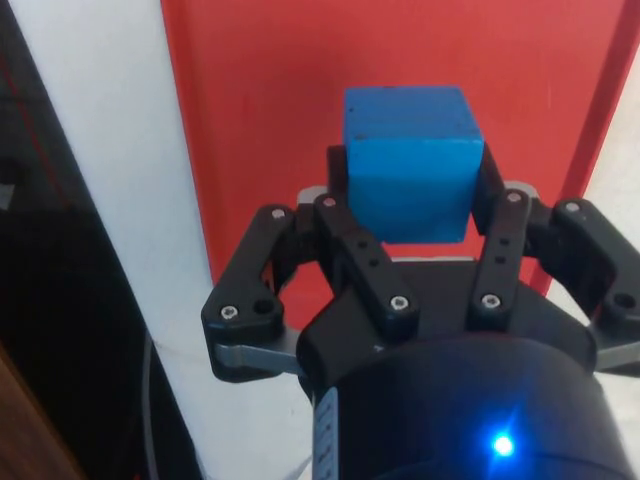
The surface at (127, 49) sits 0.37 m from the camera.
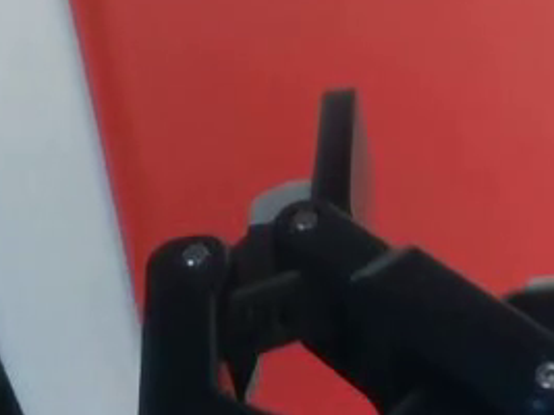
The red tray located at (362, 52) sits 0.58 m from the camera.
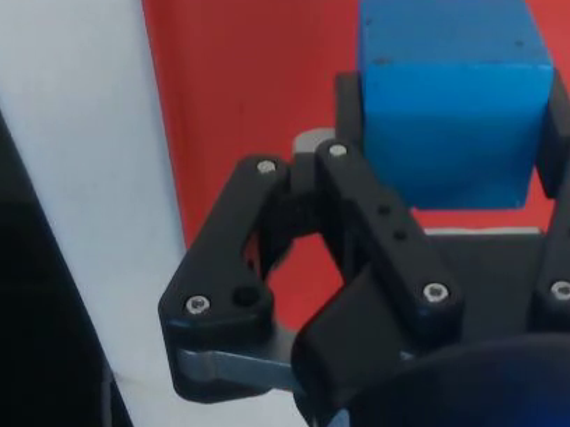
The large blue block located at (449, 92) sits 0.19 m from the camera.
